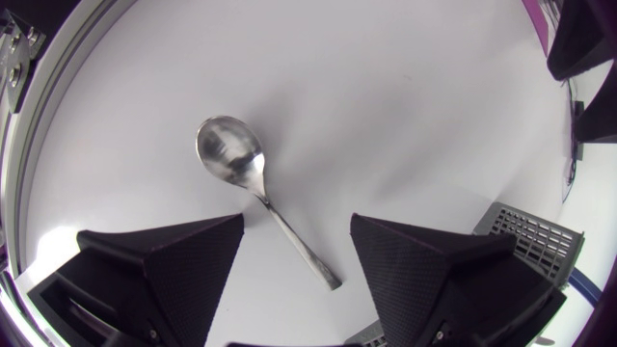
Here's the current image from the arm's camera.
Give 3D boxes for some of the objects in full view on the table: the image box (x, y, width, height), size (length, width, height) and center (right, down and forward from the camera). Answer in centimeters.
silver metal spoon: [196, 116, 146, 174]; [10.6, 2.6, 1.5]; [-1.5, 1.6, 10.9] cm

